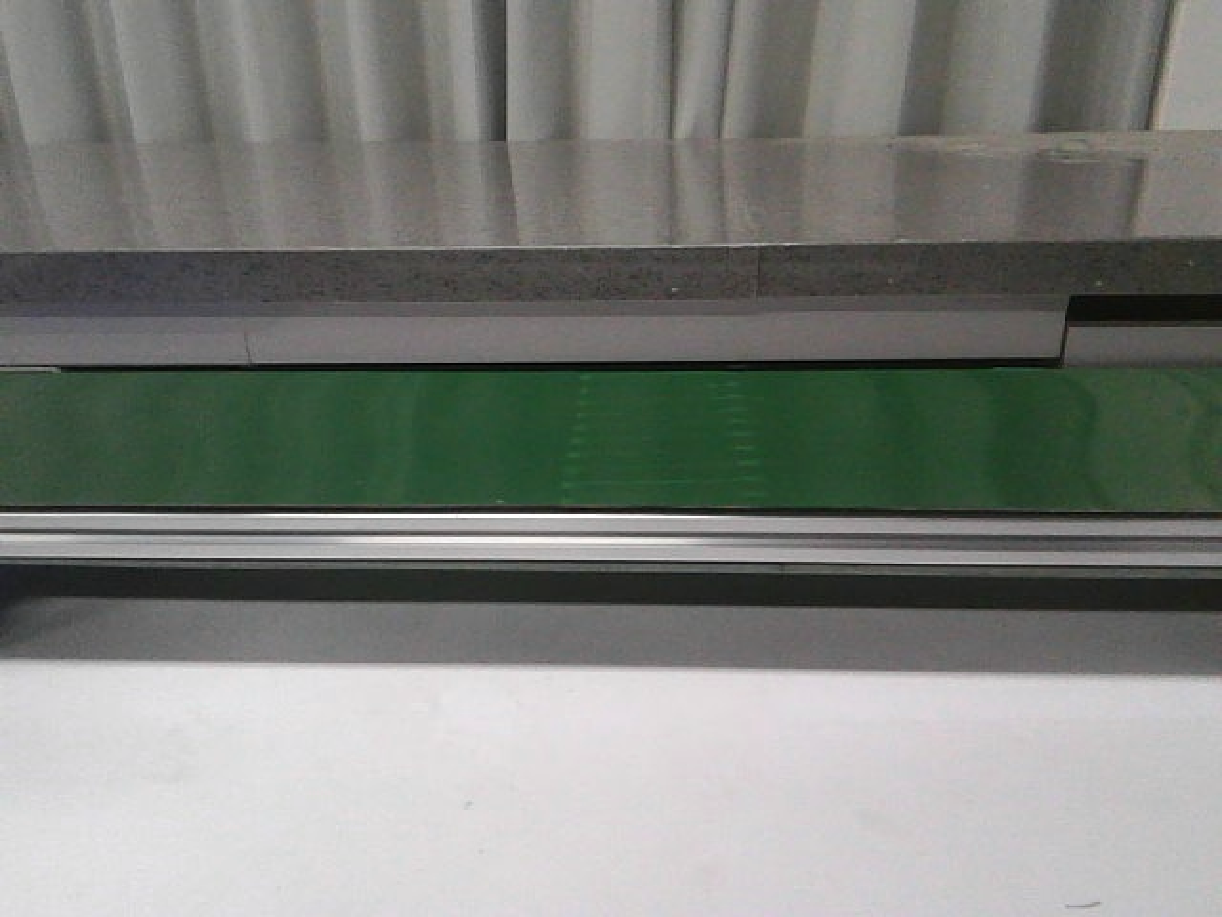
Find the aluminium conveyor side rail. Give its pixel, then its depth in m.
(482, 539), 0.367 m
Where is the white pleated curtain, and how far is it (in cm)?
(73, 71), 127.0 cm
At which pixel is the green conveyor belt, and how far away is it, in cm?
(976, 440), 40.4 cm
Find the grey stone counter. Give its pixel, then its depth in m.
(1133, 214), 1.208 m
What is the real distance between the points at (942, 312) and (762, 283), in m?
0.135
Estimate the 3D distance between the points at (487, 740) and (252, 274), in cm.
44.9
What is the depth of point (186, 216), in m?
1.317
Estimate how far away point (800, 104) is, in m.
1.253
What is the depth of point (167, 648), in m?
0.391
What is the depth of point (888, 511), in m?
0.351
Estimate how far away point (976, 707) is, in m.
0.349
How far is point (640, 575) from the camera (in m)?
0.435
